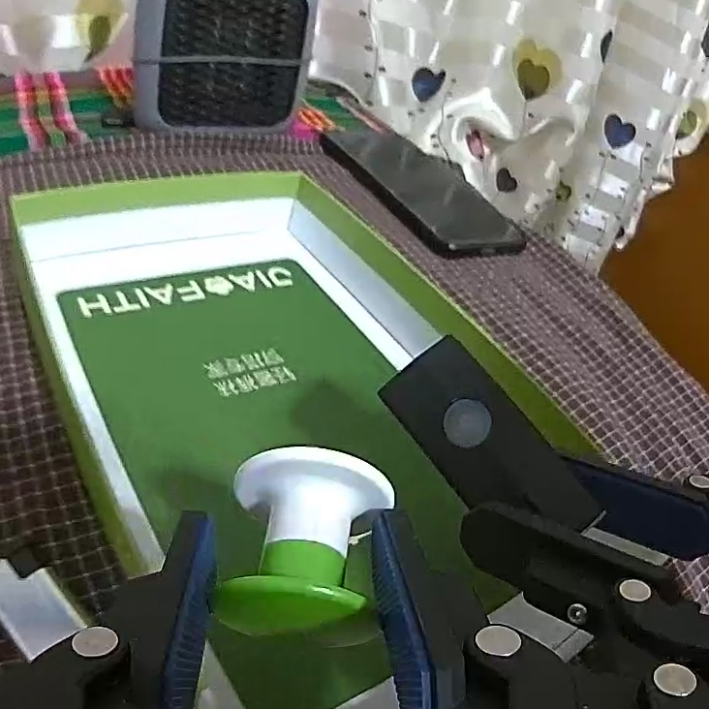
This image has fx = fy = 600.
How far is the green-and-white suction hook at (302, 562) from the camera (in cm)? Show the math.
Actual size ~ 3.3 cm
Opposite edges: (292, 633), (319, 448)
Size in pixels = sqrt((319 - 292)**2 + (633 - 448)**2) = 187 px
Distance from the camera = focal length * actual size / size in pixels = 600 * 3.3 / 187 = 10.6 cm
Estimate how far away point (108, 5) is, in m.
0.425
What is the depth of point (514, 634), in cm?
7.3
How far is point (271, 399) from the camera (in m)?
0.213
